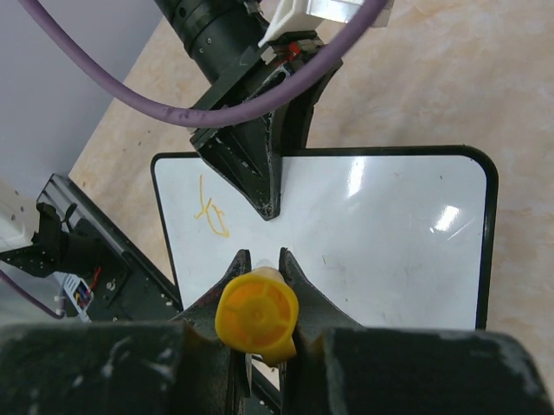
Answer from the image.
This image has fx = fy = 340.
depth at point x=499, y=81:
0.33 m
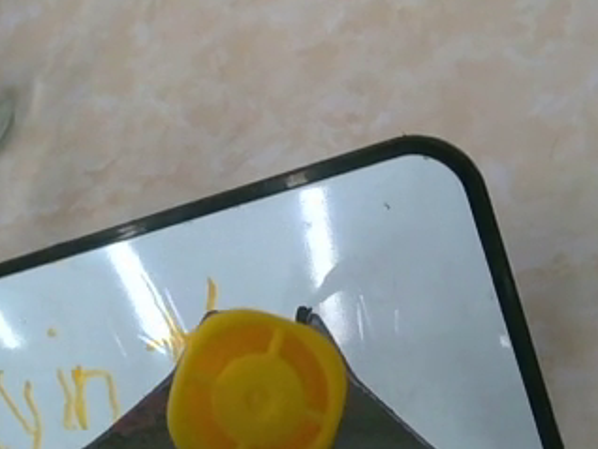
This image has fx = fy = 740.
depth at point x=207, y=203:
0.24 m
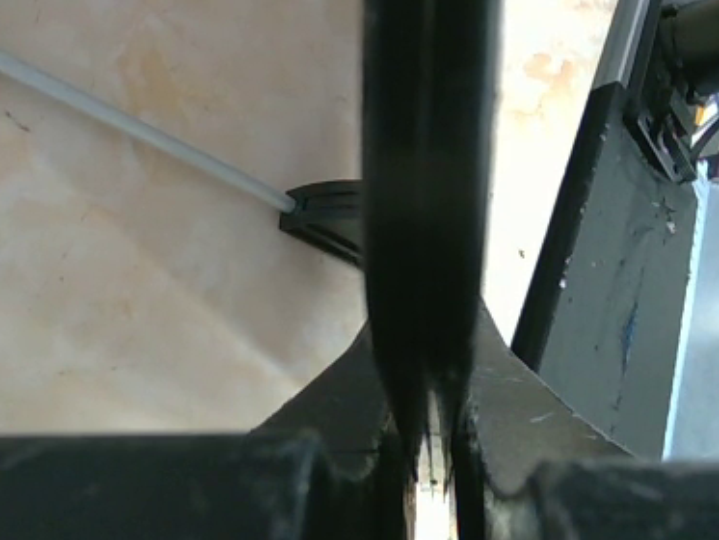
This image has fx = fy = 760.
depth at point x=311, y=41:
0.25 m
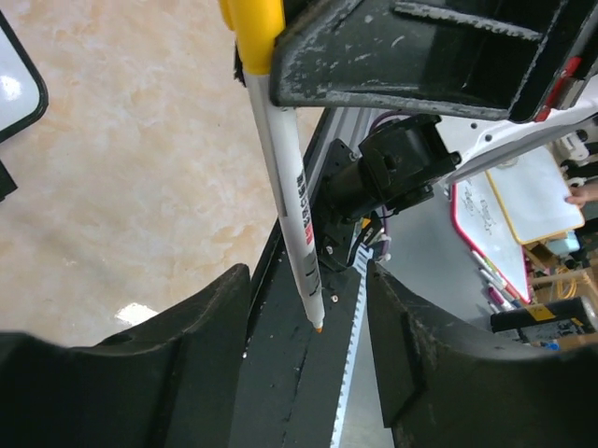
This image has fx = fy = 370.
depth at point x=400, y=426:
0.10 m
